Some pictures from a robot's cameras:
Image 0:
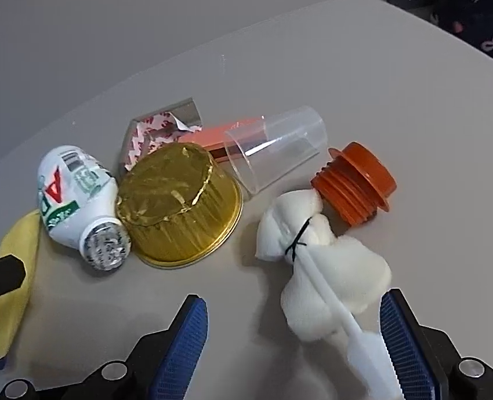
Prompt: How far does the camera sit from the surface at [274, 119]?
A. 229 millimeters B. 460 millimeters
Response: A. 229 millimeters

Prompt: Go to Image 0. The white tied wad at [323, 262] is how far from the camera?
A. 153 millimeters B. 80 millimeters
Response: A. 153 millimeters

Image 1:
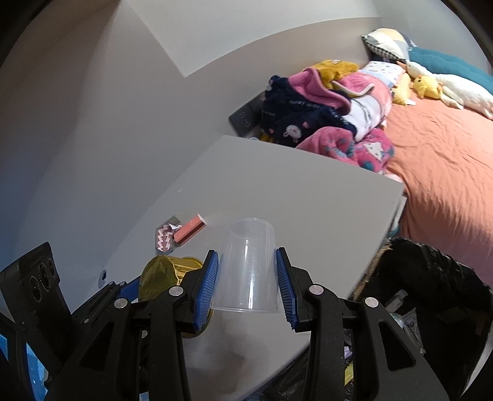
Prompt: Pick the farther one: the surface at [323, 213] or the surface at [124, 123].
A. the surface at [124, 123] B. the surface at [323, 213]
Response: A. the surface at [124, 123]

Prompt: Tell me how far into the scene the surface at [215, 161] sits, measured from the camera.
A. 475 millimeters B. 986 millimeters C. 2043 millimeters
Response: A. 475 millimeters

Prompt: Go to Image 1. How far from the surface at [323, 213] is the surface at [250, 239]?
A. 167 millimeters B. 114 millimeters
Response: A. 167 millimeters

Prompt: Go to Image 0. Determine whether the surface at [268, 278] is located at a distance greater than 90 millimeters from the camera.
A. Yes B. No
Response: A. Yes

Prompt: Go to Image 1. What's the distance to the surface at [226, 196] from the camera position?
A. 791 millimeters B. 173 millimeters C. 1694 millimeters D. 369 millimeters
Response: D. 369 millimeters

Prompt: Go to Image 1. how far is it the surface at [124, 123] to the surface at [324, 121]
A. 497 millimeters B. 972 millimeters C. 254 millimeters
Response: A. 497 millimeters

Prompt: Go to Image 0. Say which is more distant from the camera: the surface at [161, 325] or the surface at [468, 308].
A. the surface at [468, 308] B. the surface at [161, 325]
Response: B. the surface at [161, 325]

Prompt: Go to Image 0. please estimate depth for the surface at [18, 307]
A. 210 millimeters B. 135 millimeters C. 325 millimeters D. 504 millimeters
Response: A. 210 millimeters

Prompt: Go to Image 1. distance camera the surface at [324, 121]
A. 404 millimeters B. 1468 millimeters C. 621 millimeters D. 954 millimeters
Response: A. 404 millimeters

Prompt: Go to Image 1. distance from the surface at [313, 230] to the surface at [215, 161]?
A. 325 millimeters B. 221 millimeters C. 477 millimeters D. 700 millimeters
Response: A. 325 millimeters

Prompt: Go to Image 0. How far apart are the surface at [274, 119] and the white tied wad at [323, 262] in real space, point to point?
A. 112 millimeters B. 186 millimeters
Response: A. 112 millimeters

